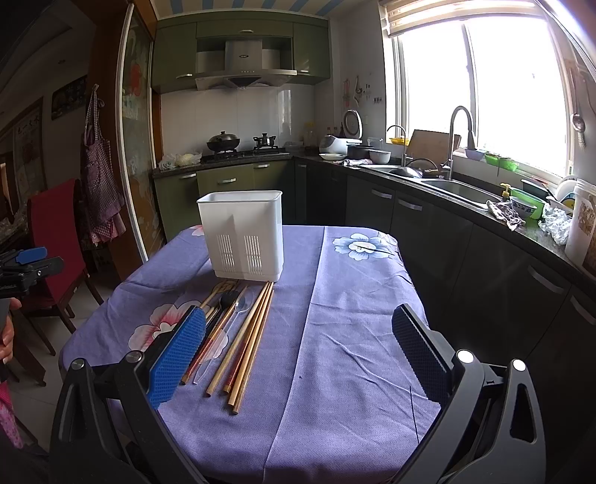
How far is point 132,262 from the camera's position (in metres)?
1.34

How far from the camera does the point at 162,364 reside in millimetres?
66

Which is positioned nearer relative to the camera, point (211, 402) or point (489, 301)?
point (211, 402)

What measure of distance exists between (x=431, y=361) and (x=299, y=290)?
335mm

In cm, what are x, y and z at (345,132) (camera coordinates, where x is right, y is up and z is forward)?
(43.4, 99.6, 181.3)

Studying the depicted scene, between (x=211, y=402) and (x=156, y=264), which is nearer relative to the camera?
(x=211, y=402)

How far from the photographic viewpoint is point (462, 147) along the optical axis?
1001 millimetres

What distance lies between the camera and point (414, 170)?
1.12 metres

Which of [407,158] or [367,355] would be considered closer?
[367,355]

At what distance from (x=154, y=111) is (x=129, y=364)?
2.44 meters

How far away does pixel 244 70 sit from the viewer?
156.5 centimetres

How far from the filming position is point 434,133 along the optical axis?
1161 millimetres

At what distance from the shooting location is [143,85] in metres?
1.24

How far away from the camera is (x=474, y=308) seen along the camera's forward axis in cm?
59.6

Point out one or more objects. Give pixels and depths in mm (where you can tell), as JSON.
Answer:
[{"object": "white slotted utensil holder", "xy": [244, 232], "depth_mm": 379}, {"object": "sink", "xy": [458, 190]}, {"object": "purple flowered tablecloth", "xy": [335, 335], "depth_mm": 304}, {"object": "red chair", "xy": [56, 238]}, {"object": "clear plastic spoon", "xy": [238, 309]}]

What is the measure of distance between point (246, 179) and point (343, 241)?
1481 mm

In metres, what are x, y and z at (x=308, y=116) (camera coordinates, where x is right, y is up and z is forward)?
(0.138, 1.514, 2.384)

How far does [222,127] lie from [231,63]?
721 millimetres
